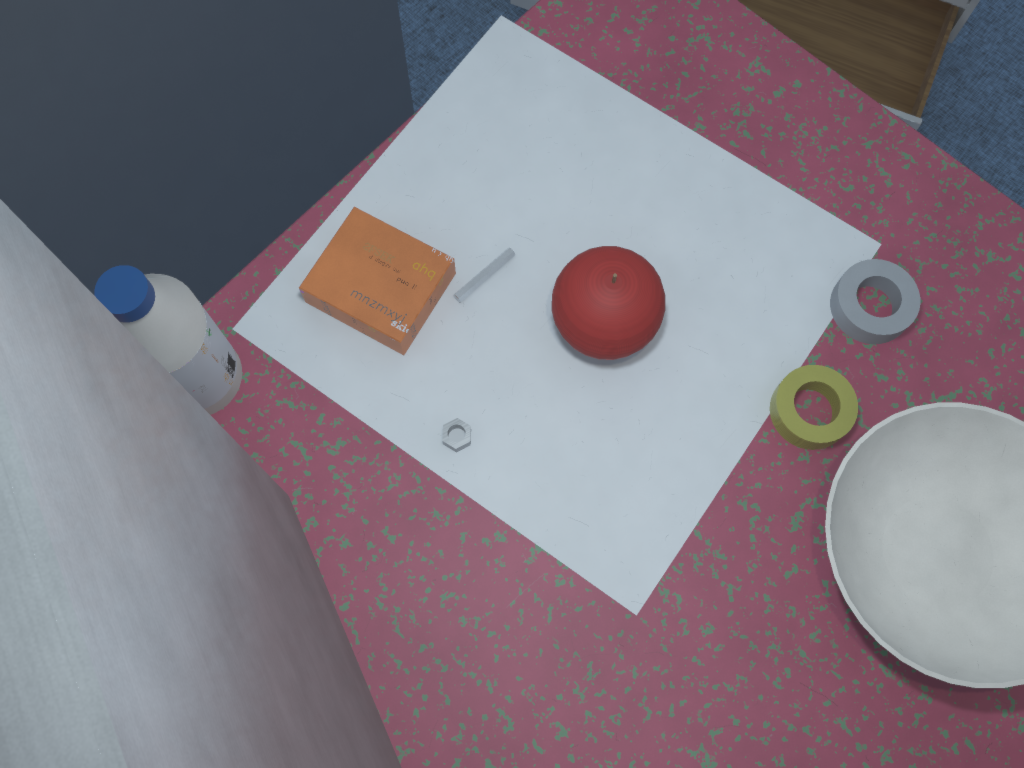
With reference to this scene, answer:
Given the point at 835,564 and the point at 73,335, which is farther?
the point at 835,564

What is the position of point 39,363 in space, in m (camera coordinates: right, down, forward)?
(-0.123, -0.005, 0.265)

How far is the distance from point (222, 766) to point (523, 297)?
51.1 cm

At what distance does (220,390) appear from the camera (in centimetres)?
69.2

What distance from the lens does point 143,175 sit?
1.145 meters

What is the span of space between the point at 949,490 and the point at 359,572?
404 mm

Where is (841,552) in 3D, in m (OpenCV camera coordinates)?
(0.214, 0.109, 0.661)

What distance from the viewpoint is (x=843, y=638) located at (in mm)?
669

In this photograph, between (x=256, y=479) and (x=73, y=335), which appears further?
(x=256, y=479)

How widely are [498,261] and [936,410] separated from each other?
12.45 inches

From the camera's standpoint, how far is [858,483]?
67.9 cm

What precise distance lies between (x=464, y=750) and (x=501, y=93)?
0.483 meters

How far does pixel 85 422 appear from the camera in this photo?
283 millimetres

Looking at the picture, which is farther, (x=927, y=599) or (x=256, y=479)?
(x=927, y=599)

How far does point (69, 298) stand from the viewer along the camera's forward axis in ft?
1.077

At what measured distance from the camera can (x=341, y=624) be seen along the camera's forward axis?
66.6cm

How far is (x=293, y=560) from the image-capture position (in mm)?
576
